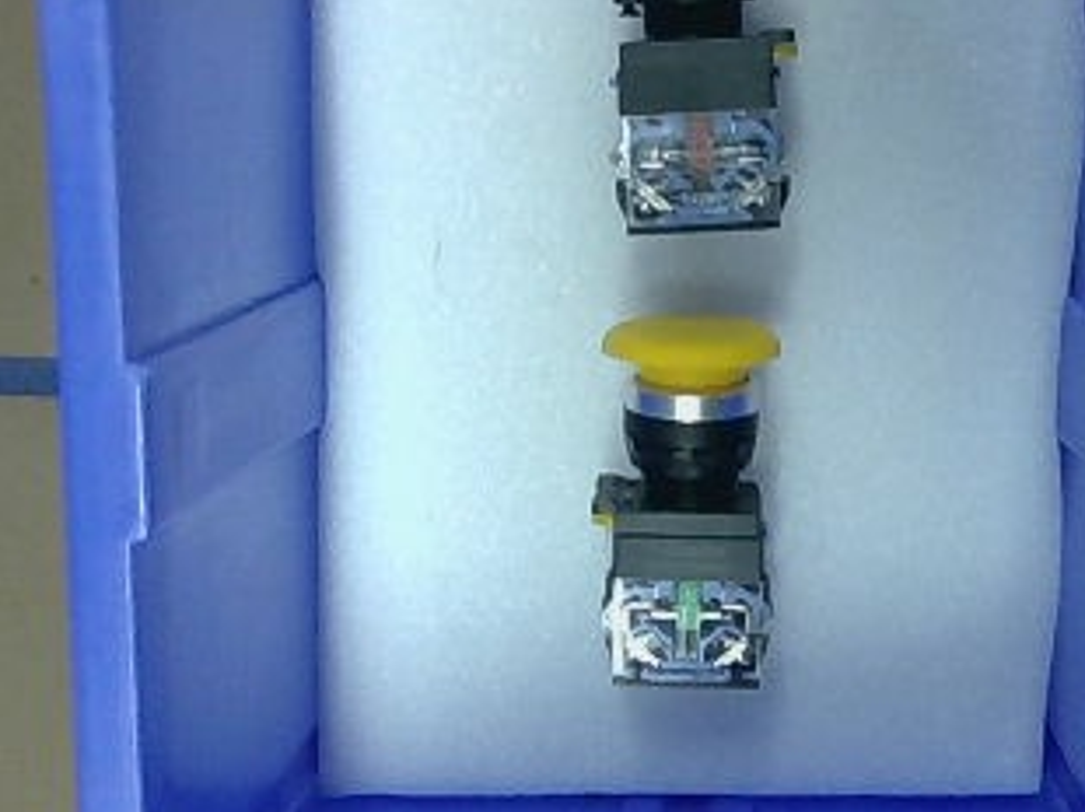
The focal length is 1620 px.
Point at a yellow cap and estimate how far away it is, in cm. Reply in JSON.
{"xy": [687, 355], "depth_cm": 34.0}
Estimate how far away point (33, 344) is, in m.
0.397
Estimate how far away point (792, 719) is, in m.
0.381
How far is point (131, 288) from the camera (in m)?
0.264
